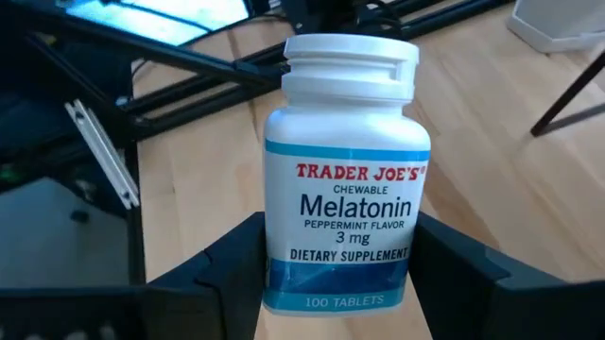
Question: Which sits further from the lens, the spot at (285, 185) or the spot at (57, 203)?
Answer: The spot at (57, 203).

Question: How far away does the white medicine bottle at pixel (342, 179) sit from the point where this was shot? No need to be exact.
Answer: That's 8 cm.

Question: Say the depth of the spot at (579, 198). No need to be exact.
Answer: Around 34 cm.

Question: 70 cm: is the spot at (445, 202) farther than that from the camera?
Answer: No

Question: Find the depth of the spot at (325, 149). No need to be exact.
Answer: 8 cm.

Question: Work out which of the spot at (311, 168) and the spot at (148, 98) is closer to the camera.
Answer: I'd say the spot at (311, 168).

